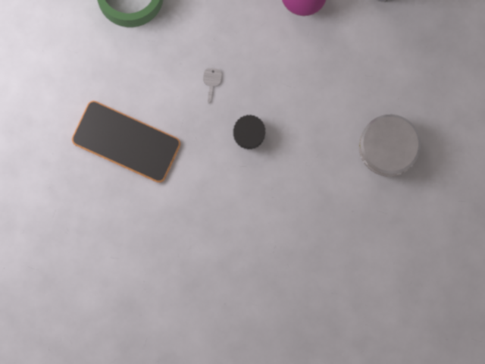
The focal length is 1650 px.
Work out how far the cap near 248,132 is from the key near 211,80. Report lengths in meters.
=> roughly 0.10 meters
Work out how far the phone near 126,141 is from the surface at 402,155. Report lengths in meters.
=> roughly 0.39 meters
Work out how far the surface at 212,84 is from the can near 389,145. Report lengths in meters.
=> roughly 0.27 meters
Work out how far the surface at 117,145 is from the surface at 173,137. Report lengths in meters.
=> roughly 0.08 meters
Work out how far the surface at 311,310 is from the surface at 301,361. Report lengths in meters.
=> roughly 0.07 meters
